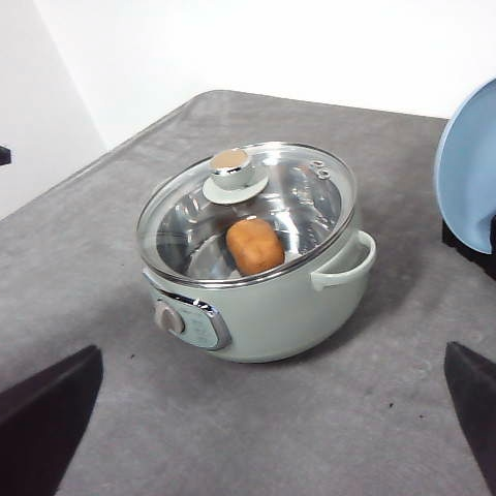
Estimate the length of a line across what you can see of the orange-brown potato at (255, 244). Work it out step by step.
Actual span ≈ 5.7 cm
Edge pixels: (232, 256), (276, 234)
Span in the image = √((276 - 232)² + (256 - 234)²) = 49 px
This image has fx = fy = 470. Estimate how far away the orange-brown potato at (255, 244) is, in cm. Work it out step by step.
Depth = focal length · actual span / span in the image = 470 · 5.7 / 49 = 54.7 cm
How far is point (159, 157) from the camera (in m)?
0.915
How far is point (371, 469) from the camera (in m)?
0.397
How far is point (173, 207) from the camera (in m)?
0.552
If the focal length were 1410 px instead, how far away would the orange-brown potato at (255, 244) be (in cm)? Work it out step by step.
Depth = focal length · actual span / span in the image = 1410 · 5.7 / 49 = 164.0 cm
